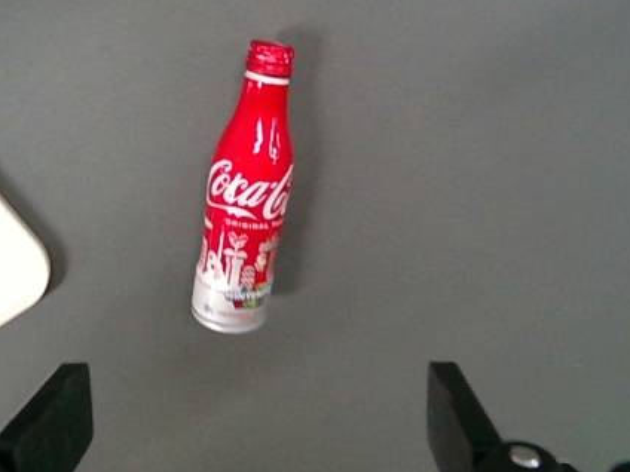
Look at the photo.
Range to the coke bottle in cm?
33.4 cm

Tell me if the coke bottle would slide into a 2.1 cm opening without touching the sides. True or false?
False

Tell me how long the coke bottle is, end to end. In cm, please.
18.5 cm

